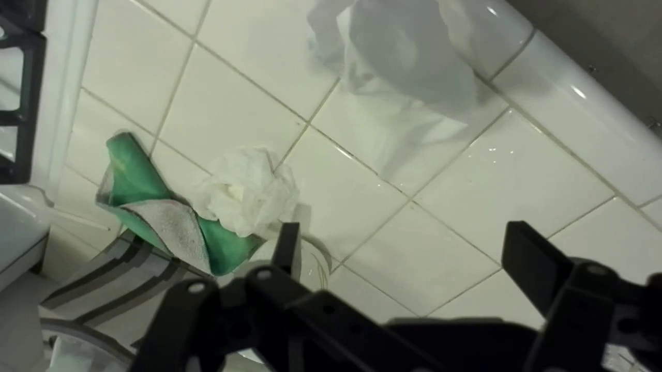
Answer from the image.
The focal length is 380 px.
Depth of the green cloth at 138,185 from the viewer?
Approximately 39.4 centimeters
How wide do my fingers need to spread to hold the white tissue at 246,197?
Approximately 8.9 centimeters
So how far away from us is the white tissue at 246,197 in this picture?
Approximately 35.2 centimeters
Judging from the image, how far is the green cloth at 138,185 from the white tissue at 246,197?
Approximately 12.9 centimeters
